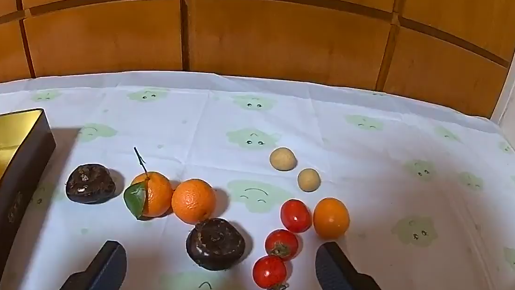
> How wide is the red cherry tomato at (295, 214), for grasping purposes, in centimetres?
Something like 2.5 cm.
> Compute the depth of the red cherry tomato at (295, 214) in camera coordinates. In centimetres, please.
It's roughly 24.3 cm from the lens.
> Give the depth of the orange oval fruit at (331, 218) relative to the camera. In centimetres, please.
Close to 23.3 cm.
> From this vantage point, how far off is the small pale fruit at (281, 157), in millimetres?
The small pale fruit at (281, 157) sits about 309 mm away.
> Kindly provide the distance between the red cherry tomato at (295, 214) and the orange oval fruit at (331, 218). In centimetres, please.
Roughly 3.3 cm in a straight line.
